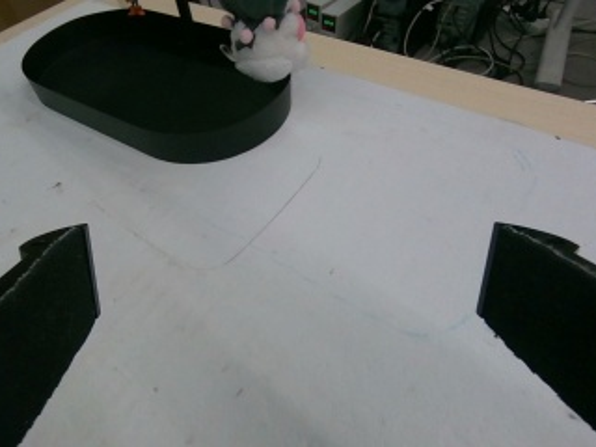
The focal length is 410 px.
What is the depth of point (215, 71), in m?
0.404
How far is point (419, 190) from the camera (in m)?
0.277
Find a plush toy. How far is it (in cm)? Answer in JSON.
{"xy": [267, 51], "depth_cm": 32.6}
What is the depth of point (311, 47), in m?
0.451
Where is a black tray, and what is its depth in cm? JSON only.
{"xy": [135, 75], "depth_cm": 42.0}
